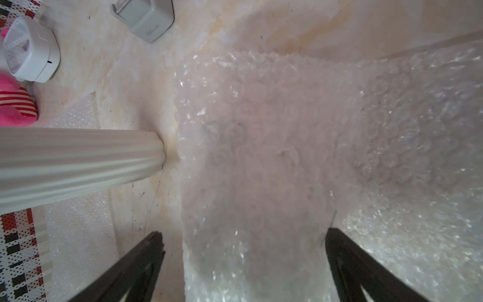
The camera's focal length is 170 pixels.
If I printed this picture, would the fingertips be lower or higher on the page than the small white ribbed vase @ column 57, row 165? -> lower
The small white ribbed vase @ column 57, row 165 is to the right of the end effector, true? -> no
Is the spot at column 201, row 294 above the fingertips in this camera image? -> no
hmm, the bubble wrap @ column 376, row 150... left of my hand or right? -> right
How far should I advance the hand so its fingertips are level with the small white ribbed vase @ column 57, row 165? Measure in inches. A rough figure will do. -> 2 in
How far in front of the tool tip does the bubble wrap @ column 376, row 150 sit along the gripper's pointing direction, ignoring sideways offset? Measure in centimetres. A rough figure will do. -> 5 cm
